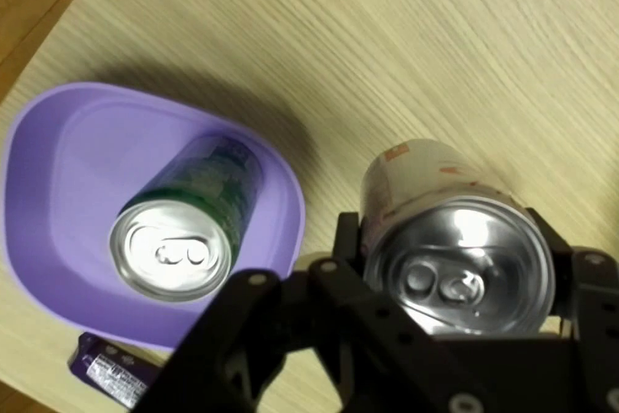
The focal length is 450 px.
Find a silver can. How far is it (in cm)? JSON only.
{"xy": [455, 247], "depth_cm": 12.9}
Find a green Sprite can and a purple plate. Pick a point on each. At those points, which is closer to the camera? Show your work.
Green Sprite can: at (179, 227), depth: about 19.7 cm
Purple plate: at (97, 134), depth: about 28.6 cm
Compare the depths: 19.7 < 28.6
Closer: green Sprite can
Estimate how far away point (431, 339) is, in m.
0.09
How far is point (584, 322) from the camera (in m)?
0.09
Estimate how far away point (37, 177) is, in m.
0.29
